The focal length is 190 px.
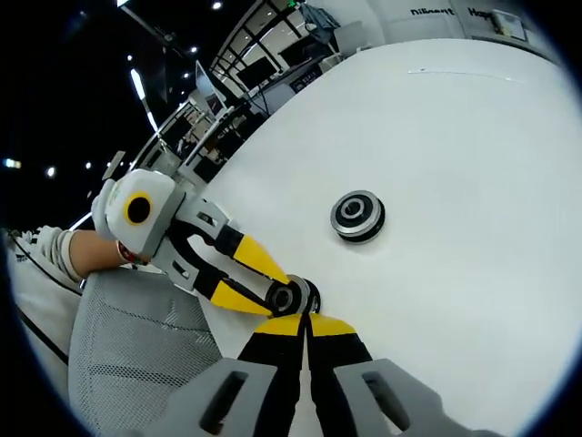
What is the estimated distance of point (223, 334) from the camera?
17.1 centimetres

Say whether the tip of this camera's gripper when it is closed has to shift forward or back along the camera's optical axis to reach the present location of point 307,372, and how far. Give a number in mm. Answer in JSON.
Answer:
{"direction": "back", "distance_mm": 19}

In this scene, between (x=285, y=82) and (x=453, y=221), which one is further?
(x=285, y=82)

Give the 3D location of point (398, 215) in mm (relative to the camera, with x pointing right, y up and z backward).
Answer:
(77, 7, -138)

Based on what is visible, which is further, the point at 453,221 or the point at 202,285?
the point at 202,285

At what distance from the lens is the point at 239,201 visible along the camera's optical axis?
318mm

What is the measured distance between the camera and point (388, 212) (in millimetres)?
145

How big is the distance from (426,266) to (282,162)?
26.5 cm

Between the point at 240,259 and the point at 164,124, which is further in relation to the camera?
the point at 164,124

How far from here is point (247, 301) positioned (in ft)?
0.426

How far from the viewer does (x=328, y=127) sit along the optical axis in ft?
0.957

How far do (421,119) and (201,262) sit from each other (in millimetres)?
289

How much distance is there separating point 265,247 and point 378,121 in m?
0.222

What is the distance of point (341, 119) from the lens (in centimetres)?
28.4

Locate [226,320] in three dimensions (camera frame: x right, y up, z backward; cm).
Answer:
(-8.0, -10.4, -18.0)

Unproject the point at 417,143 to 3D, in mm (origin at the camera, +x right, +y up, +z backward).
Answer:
(124, 85, -164)

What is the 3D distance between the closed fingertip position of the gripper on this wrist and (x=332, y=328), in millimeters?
42

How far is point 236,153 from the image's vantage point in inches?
21.23

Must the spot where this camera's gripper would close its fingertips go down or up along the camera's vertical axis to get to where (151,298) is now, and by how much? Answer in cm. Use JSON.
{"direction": "down", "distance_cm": 4.8}

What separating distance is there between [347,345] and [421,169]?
155 millimetres

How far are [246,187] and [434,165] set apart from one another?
0.962 feet

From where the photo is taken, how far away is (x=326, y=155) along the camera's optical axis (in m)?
0.246

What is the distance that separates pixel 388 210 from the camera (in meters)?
0.146

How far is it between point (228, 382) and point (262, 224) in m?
0.203

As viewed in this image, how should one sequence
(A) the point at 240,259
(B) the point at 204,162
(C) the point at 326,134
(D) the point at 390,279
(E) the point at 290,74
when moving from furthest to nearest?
1. (B) the point at 204,162
2. (E) the point at 290,74
3. (C) the point at 326,134
4. (A) the point at 240,259
5. (D) the point at 390,279

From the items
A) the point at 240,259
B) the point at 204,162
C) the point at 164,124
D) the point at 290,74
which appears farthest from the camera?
the point at 164,124

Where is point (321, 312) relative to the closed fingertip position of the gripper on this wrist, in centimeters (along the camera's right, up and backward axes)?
(1.1, -0.3, -0.6)
